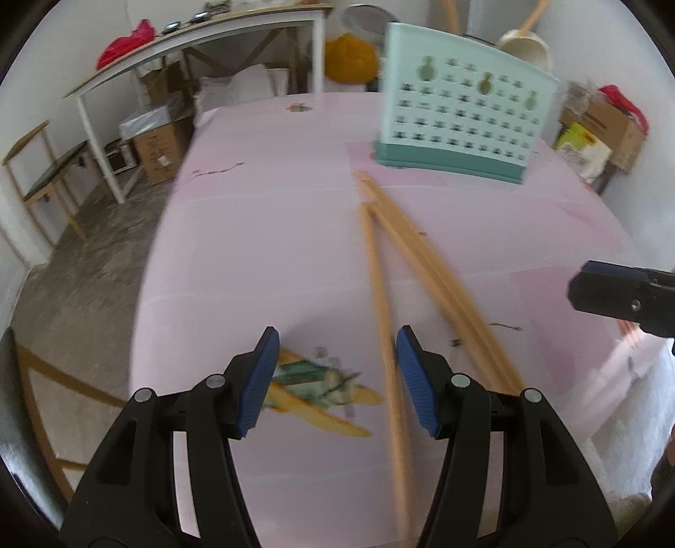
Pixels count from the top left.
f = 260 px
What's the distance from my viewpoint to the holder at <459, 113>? 19.2 cm from the camera.
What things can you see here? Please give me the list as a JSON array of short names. ["black gripper fingers with blue pads", "table with pale pink covering", "thin wooden sticks", "mint-green perforated holder", "white-legged table", "wooden chairs with dark seats", "cardboard boxes", "red plastic bag", "orange-yellow rounded object"]
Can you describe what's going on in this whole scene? A gripper with two black fingers and blue pads is held over a table with a pale pink covering, where some thin wooden sticks, probably chopsticks, are lying. A mint-green perforated holder stands at the far end of the table. Behind it are another table, cardboard boxes, wooden chairs and a bare grey floor.
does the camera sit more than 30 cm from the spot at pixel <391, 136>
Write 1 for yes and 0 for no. 0
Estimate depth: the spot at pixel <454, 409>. I'd say 6.5 cm.
